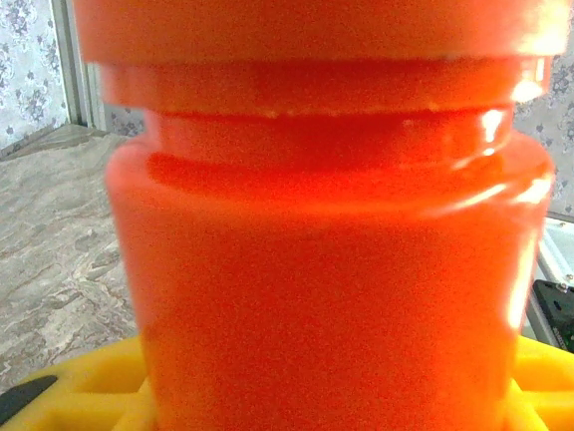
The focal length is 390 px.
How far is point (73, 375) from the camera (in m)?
0.063
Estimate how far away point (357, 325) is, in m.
0.047
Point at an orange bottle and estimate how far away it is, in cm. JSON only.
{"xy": [331, 196], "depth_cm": 4.6}
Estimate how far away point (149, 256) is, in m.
0.050
